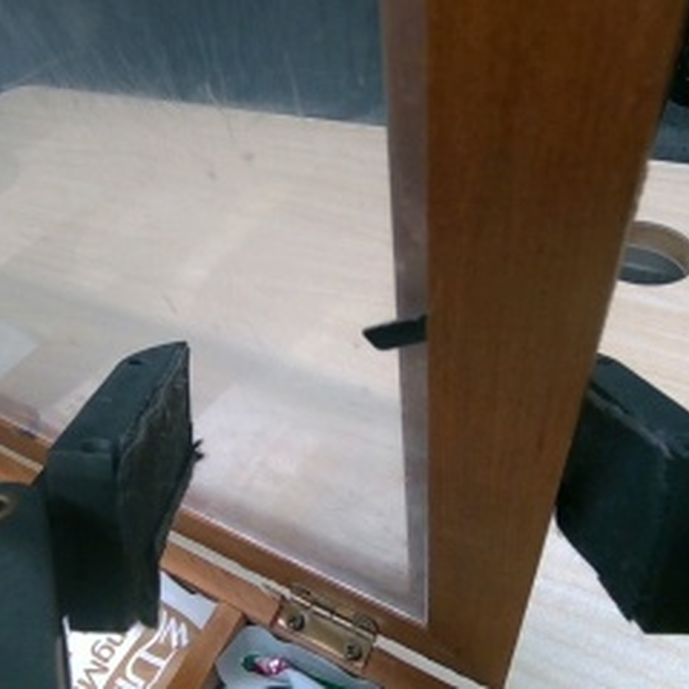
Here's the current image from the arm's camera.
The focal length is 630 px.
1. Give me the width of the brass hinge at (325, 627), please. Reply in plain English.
The estimated width of the brass hinge at (325, 627) is 1.1 centimetres.
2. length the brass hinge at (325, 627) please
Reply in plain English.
Tip to tip, the brass hinge at (325, 627) measures about 2.5 centimetres.
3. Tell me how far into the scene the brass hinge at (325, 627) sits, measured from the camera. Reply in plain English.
From where the picture was taken, the brass hinge at (325, 627) is about 15.4 centimetres away.
